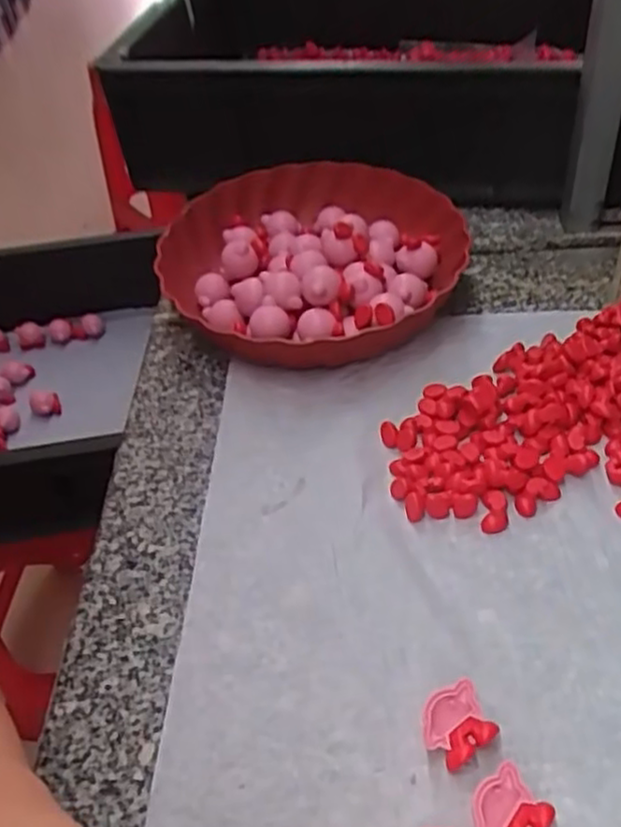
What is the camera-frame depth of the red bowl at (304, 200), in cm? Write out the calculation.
Edge pixels: (154, 264), (467, 264)
Real size across the line of sight ≈ 25.6 cm
Size in pixels = 467 - 154 = 313 px
Focal length ≈ 720 px
Distance = focal length * real size / size in pixels = 720 * 25.6 / 313 = 58.9 cm
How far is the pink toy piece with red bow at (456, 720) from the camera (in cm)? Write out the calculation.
Edge pixels: (434, 692), (474, 756)
Real size across the line of sight ≈ 3.7 cm
Size in pixels = sqrt((474 - 434)^2 + (756 - 692)^2) = 75 px
Distance = focal length * real size / size in pixels = 720 * 3.7 / 75 = 35.5 cm
